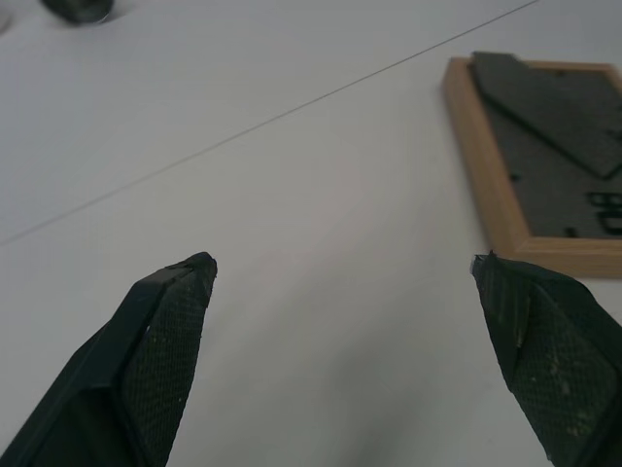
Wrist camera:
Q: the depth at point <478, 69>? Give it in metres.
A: Point <478, 69> sits about 0.247 m away.
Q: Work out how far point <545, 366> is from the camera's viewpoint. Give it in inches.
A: I'd estimate 2.8 in.
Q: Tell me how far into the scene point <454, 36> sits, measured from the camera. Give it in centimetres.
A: That's 32.6 cm.
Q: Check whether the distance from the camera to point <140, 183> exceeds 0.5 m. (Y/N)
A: N
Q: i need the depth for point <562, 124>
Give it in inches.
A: 8.7 in.
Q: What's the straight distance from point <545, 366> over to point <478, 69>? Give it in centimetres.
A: Approximately 23.0 cm.
